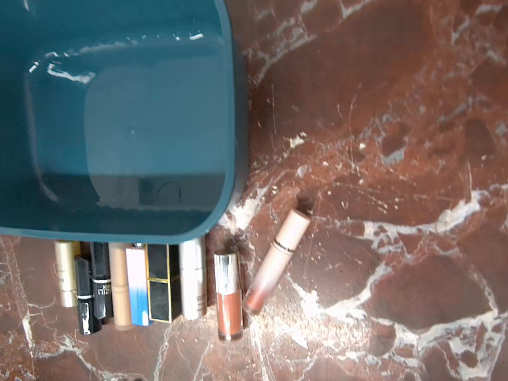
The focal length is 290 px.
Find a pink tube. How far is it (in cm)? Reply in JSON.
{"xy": [277, 259], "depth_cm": 23.4}
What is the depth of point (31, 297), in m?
0.32
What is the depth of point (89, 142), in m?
0.27
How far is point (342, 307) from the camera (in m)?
0.25
